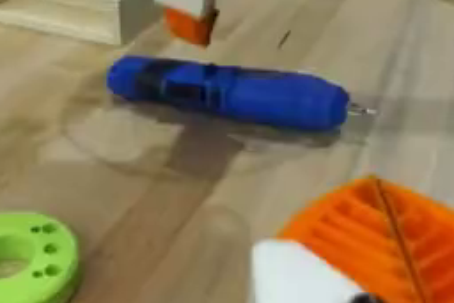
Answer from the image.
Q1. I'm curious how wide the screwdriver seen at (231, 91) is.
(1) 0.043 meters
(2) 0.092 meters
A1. (1)

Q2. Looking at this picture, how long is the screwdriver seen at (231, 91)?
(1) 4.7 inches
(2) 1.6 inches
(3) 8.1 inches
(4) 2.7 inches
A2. (3)

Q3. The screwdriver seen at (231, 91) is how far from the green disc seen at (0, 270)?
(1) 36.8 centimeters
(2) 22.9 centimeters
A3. (2)

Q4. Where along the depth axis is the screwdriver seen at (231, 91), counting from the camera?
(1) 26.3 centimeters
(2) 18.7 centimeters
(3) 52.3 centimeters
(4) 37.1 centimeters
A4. (3)

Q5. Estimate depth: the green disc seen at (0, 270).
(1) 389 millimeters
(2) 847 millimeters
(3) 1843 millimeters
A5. (1)

